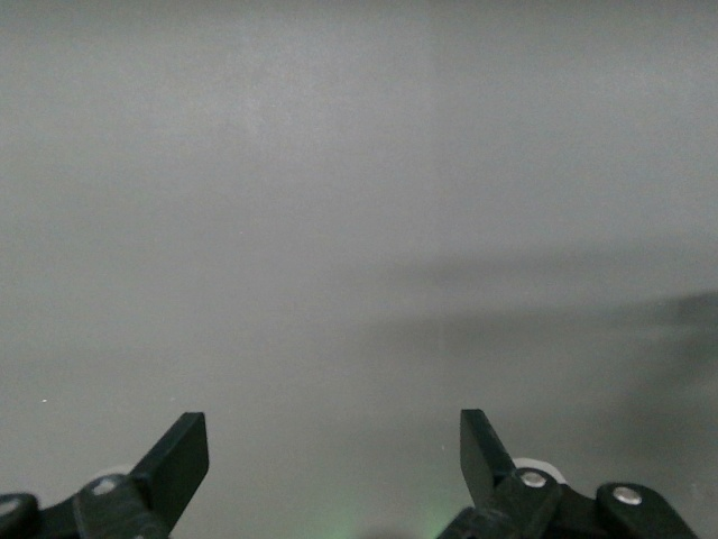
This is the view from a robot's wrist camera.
Say the depth of the surface at (632, 309). Roughly is fine.
About 56 centimetres.
What is the Euclidean distance between the surface at (164, 207) and the surface at (66, 375)? Roughly is fine.
About 29 centimetres.
How far is the surface at (66, 375) from where the picture was taken? Roughly is fine.
About 61 centimetres.
What's the length of the vector from the surface at (269, 136) to the surface at (180, 49)? Roughly is fine.
About 14 centimetres.
Range to the surface at (180, 49)? Roughly is fine.
About 50 centimetres.
Which of these is closer to the viewer: the surface at (269, 136) or the surface at (412, 460)?
The surface at (269, 136).
depth of the surface at (240, 52)
Roughly is fine.
About 50 centimetres.
distance camera the surface at (164, 207)
Roughly is fine.
About 54 centimetres.
